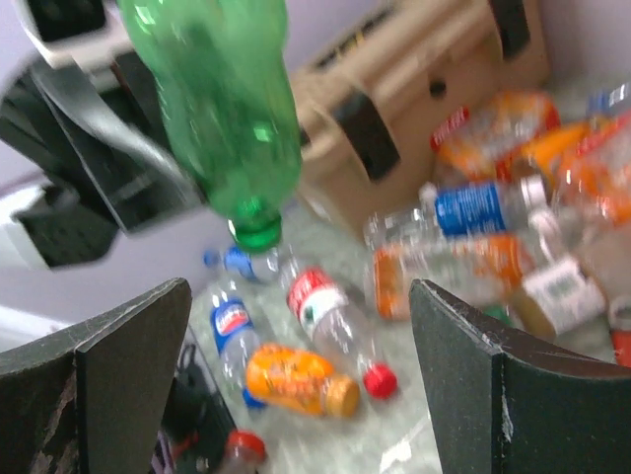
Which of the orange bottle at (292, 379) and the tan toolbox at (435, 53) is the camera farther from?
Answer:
My answer is the tan toolbox.
